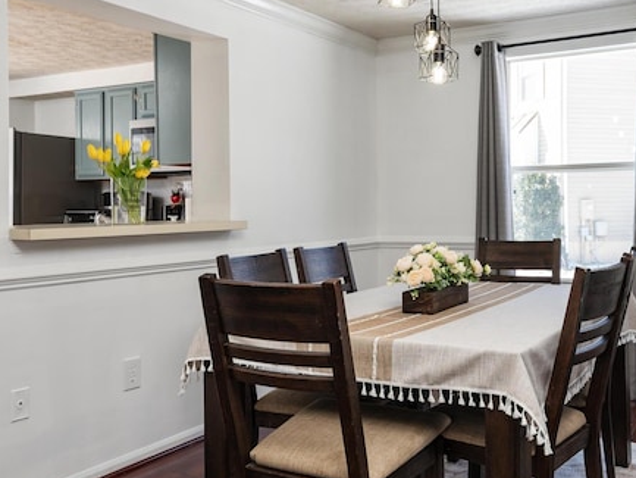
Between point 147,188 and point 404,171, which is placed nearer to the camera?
point 404,171

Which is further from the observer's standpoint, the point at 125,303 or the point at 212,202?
the point at 212,202

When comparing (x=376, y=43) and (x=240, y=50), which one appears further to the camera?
(x=376, y=43)

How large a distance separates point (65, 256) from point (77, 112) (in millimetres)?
3702

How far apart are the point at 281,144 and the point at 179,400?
1536 millimetres

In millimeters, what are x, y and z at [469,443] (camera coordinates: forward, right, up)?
(2060, 447, -601)

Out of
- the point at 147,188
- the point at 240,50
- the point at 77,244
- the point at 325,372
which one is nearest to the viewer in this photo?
the point at 325,372

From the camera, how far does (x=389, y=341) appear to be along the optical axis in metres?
1.97

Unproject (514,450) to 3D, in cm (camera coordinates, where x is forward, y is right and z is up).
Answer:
(187, 53, -57)

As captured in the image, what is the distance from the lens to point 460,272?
2.49 m

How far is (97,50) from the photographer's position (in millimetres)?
5450

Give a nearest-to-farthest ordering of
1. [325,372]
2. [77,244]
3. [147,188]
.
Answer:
1. [325,372]
2. [77,244]
3. [147,188]

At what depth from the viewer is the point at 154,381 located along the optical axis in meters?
3.41

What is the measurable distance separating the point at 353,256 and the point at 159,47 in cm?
183

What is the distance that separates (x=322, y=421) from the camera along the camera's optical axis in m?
2.06

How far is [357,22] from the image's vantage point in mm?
4520

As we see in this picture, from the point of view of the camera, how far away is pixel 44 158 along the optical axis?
18.5ft

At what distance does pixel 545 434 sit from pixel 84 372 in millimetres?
2038

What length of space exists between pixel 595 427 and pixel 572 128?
8.66 ft

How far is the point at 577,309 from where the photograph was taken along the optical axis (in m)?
1.90

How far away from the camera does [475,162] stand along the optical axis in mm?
4701

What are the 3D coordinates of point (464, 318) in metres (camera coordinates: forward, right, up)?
(2.30, 0.49, -0.26)

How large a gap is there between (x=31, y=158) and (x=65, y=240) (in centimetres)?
288
